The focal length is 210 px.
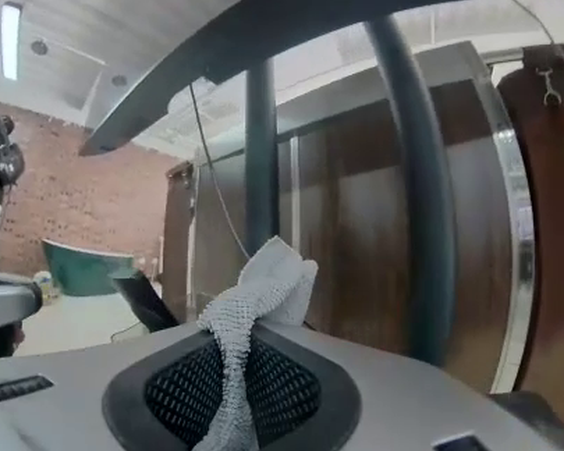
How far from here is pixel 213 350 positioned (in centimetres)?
8.7

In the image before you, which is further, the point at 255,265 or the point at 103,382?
the point at 255,265

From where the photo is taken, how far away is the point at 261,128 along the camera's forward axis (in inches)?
11.11

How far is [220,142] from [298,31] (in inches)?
18.28

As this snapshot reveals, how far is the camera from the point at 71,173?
7.231ft

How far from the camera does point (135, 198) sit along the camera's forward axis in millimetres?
3223

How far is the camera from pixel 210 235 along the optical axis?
583mm

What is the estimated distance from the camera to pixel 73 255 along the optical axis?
70.52 inches

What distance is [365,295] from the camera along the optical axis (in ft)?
1.117

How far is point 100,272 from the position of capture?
2109mm

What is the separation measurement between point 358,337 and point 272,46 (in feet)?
1.465

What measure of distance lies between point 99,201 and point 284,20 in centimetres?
389.1

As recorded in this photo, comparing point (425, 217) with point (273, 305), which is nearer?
point (273, 305)

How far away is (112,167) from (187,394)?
13.528 ft

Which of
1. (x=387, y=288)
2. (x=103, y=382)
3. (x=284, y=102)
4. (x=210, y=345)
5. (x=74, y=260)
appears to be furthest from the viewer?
(x=74, y=260)

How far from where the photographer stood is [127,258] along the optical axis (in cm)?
247.5

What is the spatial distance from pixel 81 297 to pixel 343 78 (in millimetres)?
3274

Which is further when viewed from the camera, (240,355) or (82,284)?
(82,284)

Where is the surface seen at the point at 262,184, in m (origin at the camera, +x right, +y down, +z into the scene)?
(-0.025, -0.054, 0.274)

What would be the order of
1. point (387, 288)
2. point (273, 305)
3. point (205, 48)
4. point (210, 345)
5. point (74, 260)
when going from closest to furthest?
point (210, 345), point (273, 305), point (205, 48), point (387, 288), point (74, 260)

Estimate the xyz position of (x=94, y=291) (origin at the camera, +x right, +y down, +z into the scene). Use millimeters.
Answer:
(-2386, 936, 2016)

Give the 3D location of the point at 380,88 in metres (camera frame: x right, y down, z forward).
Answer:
(0.193, -0.246, 0.335)

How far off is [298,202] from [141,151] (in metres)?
4.187
